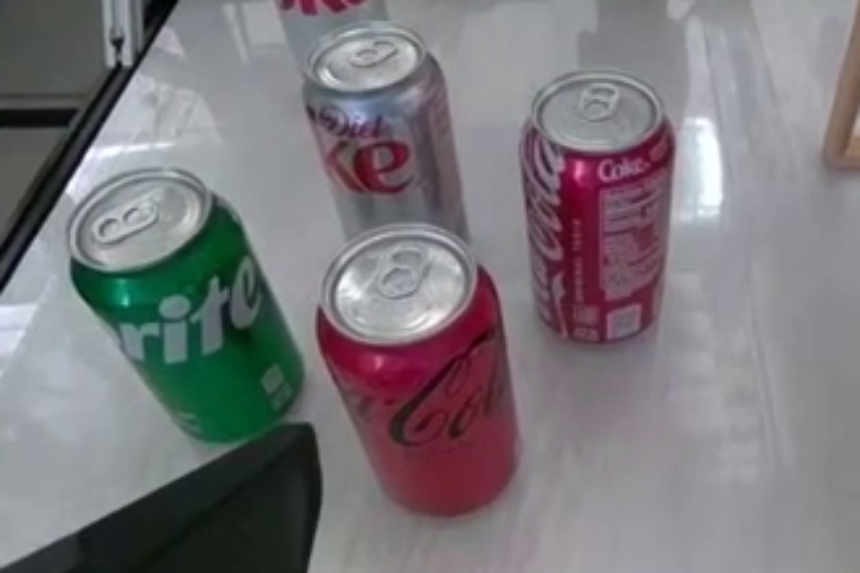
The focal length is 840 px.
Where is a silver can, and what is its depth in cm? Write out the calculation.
Pixel: (379, 108)
Edges: (319, 146), (448, 126)
Size in the image = sqrt((448 - 319)^2 + (146 - 126)^2) = 131 px
True size ≈ 6.0 cm
Distance from the camera = focal length * true size / size in the image = 840 * 6.0 / 131 = 38.5 cm
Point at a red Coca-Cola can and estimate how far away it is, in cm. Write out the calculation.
Pixel: (413, 352)
Edges: (338, 383), (505, 357)
Size in the image = sqrt((505 - 338)^2 + (383 - 357)^2) = 169 px
True size ≈ 6.0 cm
Distance from the camera = focal length * true size / size in the image = 840 * 6.0 / 169 = 29.8 cm
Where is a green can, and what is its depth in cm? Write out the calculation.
Pixel: (165, 272)
Edges: (123, 352), (252, 255)
Size in the image = sqrt((252 - 123)^2 + (352 - 255)^2) = 161 px
True size ≈ 6.4 cm
Distance from the camera = focal length * true size / size in the image = 840 * 6.4 / 161 = 33.4 cm
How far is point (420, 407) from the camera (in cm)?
29.5
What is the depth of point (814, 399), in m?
0.398
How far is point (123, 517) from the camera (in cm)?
7.8
